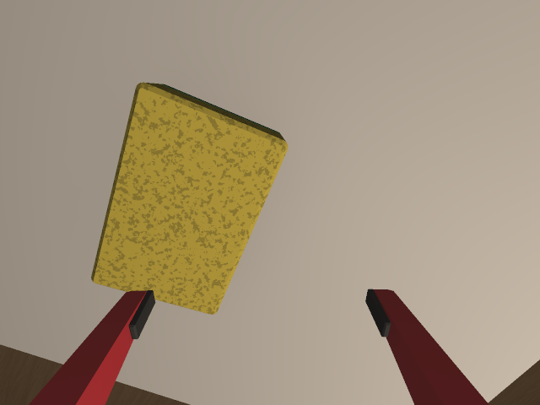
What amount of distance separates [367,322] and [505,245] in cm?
10.0

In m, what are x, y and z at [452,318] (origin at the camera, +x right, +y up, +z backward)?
(0.128, -0.081, -0.199)

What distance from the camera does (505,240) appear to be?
178 millimetres

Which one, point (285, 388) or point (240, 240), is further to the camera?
point (285, 388)

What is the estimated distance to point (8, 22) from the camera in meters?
0.121

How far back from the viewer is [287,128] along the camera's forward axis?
5.70 inches

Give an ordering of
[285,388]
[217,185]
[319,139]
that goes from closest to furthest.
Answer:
1. [217,185]
2. [319,139]
3. [285,388]

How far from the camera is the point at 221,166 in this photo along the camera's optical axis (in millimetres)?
120

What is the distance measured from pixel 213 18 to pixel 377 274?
0.168 metres

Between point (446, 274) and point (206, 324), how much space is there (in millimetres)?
161

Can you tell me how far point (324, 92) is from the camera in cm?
14.0

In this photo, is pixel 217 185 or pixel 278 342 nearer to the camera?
pixel 217 185

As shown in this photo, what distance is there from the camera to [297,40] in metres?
0.131

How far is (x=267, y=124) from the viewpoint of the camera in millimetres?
143

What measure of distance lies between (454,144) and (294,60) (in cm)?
9.7

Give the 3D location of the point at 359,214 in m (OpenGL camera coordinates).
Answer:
(0.052, -0.007, -0.165)

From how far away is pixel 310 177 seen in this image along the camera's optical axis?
0.155 metres
